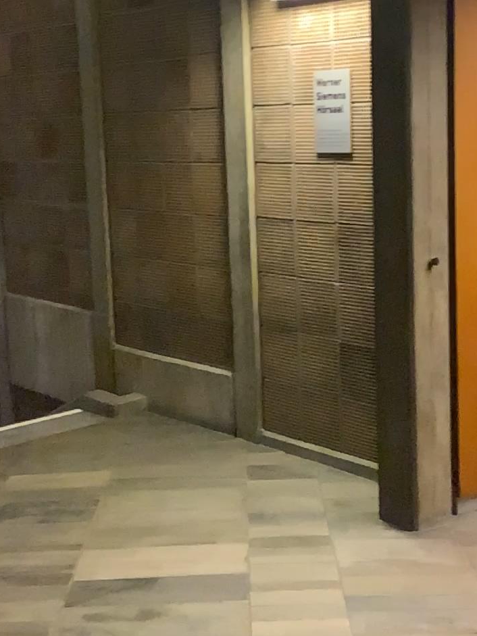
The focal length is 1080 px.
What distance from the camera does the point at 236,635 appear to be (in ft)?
10.6

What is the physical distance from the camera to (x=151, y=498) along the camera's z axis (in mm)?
4436

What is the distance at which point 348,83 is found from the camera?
4.33m

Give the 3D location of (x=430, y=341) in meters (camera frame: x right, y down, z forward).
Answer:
(0.71, 0.09, 3.99)

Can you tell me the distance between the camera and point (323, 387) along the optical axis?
15.5ft

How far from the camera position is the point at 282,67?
4641mm

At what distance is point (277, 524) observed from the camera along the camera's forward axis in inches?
162

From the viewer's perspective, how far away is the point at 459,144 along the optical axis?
396cm

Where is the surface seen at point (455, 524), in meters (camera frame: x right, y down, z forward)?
(0.81, 0.77, 4.06)

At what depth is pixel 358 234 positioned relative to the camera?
14.5ft

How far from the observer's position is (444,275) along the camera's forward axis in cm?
399
